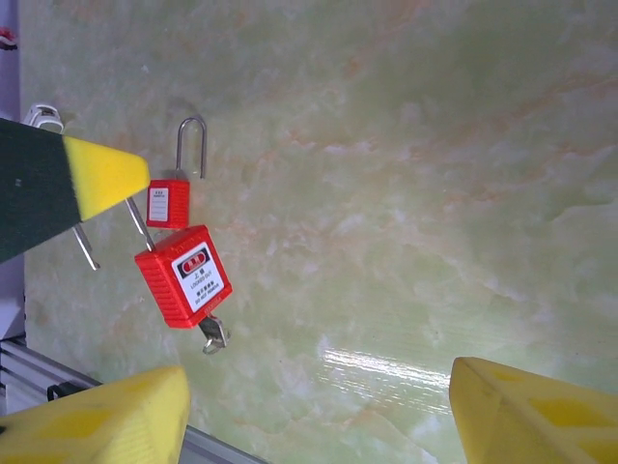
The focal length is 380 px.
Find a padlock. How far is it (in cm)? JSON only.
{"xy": [181, 268], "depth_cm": 19.7}
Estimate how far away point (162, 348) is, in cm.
38.7
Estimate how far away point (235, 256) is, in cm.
32.7
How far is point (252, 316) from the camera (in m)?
0.32
